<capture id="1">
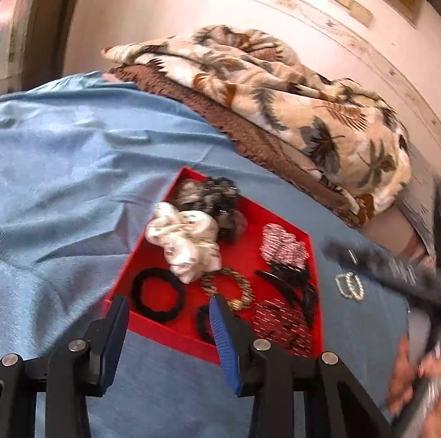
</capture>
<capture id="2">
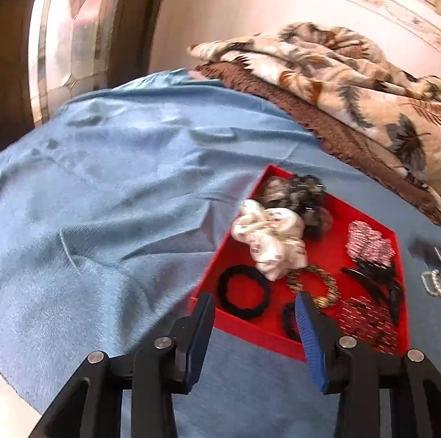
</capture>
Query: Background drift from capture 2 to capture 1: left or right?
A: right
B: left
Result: B
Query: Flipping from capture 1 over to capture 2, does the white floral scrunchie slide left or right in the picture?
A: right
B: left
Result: A
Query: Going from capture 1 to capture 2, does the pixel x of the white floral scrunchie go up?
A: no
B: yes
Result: B
